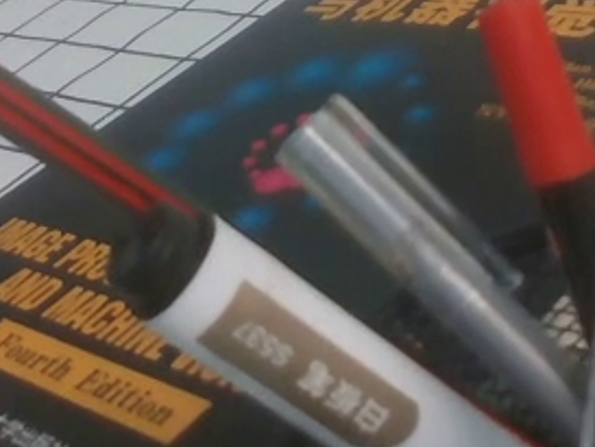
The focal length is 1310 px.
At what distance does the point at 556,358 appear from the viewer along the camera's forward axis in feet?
0.64

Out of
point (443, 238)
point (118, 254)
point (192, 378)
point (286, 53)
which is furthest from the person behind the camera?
point (286, 53)

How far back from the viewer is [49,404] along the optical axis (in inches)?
11.20

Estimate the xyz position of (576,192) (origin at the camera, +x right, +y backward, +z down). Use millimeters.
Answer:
(39, -182, -4)

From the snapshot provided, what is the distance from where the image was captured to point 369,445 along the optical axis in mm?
177

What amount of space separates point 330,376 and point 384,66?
8.19 inches

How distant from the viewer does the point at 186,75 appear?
0.41 meters

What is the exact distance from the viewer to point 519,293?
0.20 m

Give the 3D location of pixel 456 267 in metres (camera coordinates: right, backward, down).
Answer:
(0.023, -0.194, 0.006)

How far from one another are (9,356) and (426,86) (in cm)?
12.8

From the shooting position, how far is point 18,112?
0.544 feet

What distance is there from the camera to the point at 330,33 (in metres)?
0.40

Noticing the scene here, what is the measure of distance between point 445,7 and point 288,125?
2.61 inches

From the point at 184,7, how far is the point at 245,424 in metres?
0.41

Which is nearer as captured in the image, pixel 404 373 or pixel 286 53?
pixel 404 373

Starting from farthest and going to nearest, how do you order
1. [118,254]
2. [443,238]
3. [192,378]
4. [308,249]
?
[308,249] > [192,378] > [443,238] > [118,254]

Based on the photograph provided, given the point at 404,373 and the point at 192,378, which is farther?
the point at 192,378

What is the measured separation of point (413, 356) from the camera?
20.4 centimetres

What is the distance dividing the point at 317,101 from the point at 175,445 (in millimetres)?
134

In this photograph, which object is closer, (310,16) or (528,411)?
(528,411)

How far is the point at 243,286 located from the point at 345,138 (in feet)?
0.12

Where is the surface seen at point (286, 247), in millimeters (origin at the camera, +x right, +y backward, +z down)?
(-3, -306, 6)

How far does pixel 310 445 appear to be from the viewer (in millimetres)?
193
